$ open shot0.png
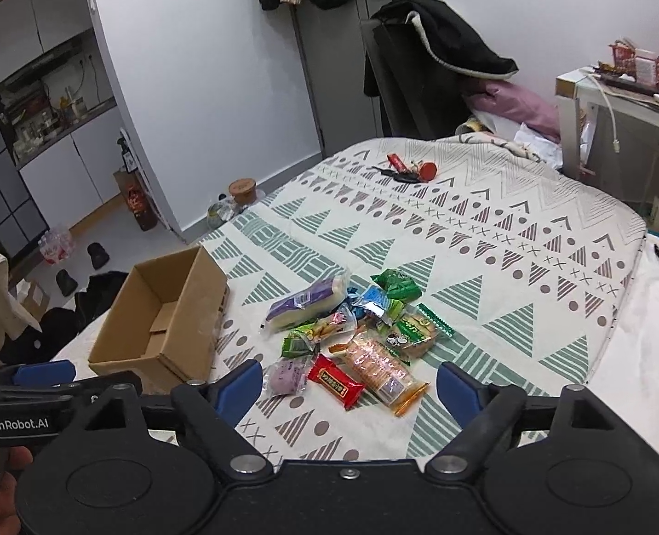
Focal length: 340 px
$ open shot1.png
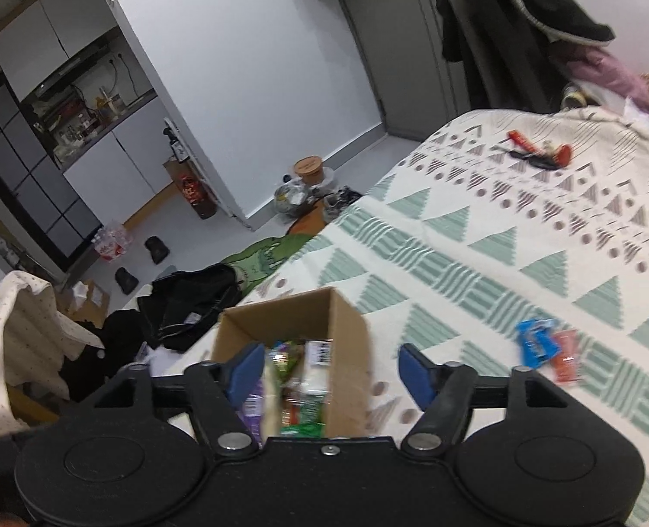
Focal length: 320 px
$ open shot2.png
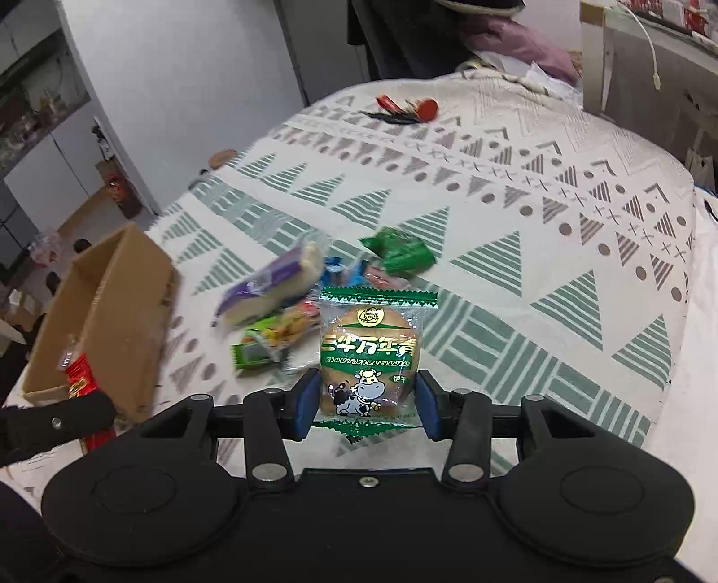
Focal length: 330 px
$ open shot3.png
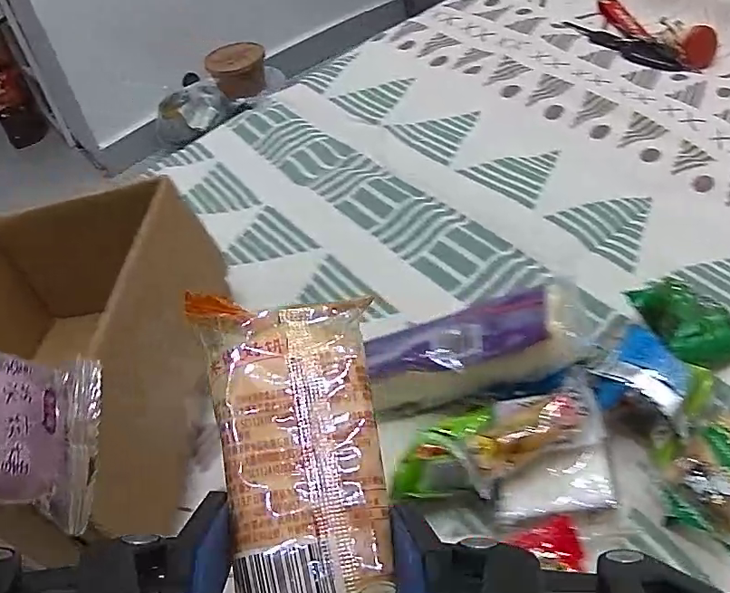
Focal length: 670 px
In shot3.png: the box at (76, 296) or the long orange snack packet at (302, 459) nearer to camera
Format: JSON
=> {"result": "long orange snack packet"}
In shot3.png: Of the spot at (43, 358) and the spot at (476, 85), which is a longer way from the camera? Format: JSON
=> {"result": "spot at (476, 85)"}
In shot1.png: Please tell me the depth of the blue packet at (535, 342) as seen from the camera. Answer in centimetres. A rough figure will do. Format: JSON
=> {"result_cm": 27}
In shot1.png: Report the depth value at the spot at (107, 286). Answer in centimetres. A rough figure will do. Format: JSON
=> {"result_cm": 178}
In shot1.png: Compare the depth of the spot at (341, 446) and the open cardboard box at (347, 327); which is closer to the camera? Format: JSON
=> {"result": "spot at (341, 446)"}
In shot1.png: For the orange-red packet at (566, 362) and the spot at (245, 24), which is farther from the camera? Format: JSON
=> {"result": "spot at (245, 24)"}
